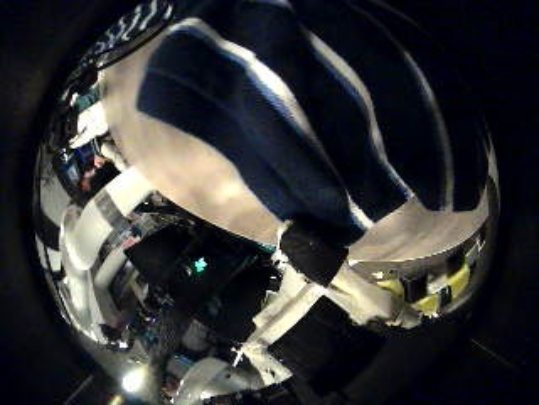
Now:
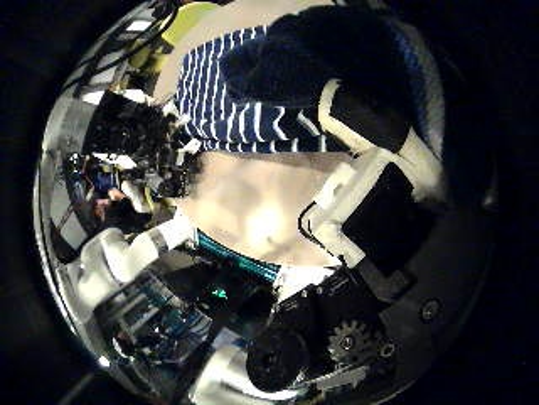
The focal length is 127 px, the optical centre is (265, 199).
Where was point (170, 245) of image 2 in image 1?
[123, 208]
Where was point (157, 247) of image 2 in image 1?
[106, 215]
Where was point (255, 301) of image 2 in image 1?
[248, 274]
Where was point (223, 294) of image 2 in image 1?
[204, 267]
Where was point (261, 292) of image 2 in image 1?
[257, 263]
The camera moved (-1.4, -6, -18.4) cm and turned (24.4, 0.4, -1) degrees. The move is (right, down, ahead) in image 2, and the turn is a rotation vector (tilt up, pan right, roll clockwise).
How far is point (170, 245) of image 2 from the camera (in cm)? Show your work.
Same point in image 1: (123, 208)
Lens distortion: too large to triangulate
Estimated depth ≈ 34.8 cm
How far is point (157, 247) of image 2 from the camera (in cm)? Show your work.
Same point in image 1: (106, 215)
Lens distortion: too large to triangulate
Estimated depth ≈ 30.1 cm
